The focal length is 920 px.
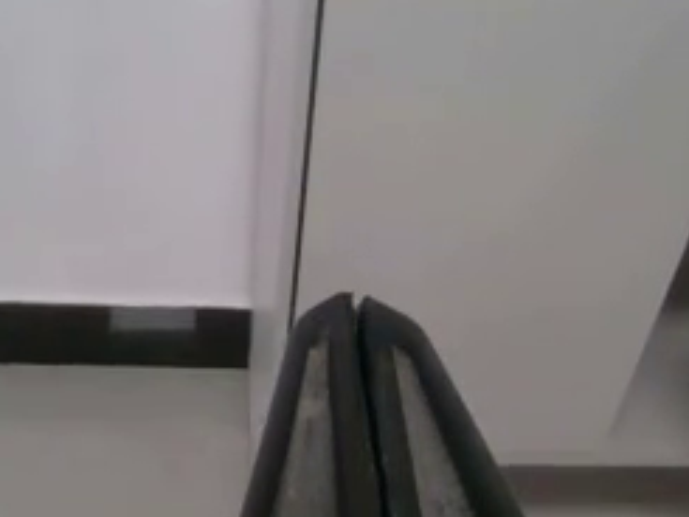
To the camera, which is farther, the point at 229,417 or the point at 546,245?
the point at 229,417

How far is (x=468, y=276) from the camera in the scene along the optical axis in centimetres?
62.1

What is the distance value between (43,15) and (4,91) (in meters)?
0.078

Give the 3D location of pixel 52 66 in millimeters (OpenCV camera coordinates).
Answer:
(-258, -167, 794)

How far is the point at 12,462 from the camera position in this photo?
81.8 centimetres

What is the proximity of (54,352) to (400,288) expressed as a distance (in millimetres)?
465

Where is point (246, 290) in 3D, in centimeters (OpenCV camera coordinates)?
(-10.6, 3.4, 93.4)

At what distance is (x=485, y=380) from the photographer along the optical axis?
2.199ft

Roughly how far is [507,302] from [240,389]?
1.229ft

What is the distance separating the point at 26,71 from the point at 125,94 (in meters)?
0.086

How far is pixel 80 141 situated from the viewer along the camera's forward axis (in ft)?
2.725

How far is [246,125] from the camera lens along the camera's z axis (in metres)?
0.844

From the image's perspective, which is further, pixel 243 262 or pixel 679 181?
pixel 243 262

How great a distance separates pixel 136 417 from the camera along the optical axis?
0.880 metres

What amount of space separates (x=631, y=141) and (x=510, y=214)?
84 millimetres

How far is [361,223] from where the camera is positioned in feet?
1.921

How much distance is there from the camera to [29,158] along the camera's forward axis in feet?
2.733

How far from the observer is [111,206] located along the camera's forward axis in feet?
2.849

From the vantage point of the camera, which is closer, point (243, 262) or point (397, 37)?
point (397, 37)

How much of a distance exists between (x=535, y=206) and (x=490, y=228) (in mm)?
31

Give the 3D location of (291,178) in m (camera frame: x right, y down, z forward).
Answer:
(-0.036, -0.048, 0.560)
